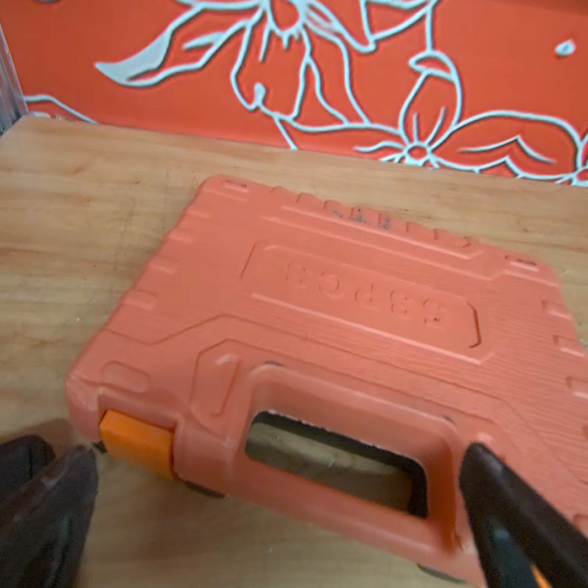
### On which side, left or right, of the fingers is the orange tool case at (353, 321)?
A) left
B) right
B

### What's the forward offset of the orange tool case at (353, 321) from the fingertips along the tool axis?
A) 14mm
B) 107mm
C) 55mm
D) 28mm
B

